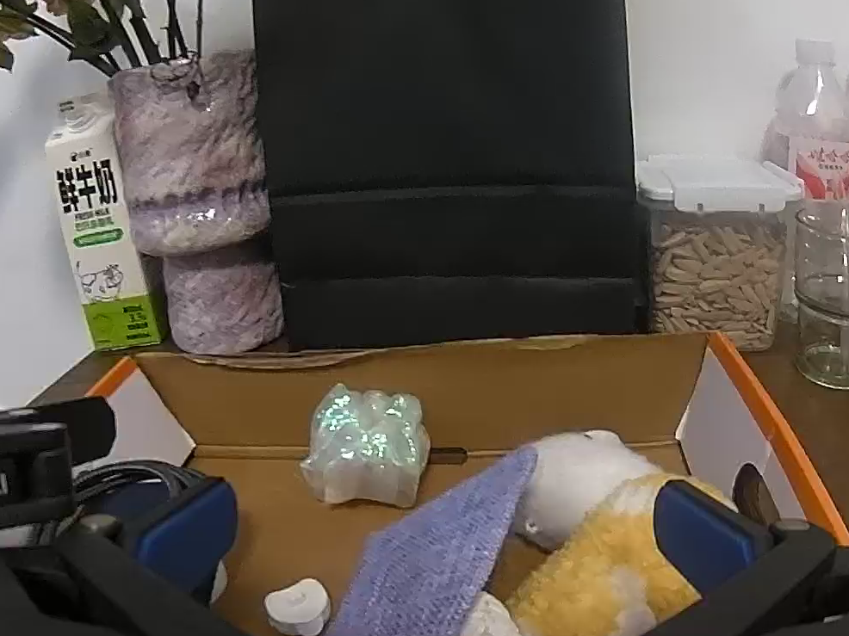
Question: What would you say the width of the iridescent packet is?
1. 0.3 inches
2. 0.6 inches
3. 1.1 inches
4. 2.3 inches
Answer: 4

Question: The plush toy at pixel column 610, row 572 from the open cardboard box at pixel column 740, row 400, distance?
1. 9.6 inches
2. 4.6 inches
Answer: 2

Question: Can you tell me whether the open cardboard box or the plush toy is closer to the camera?
1. the open cardboard box
2. the plush toy
Answer: 2

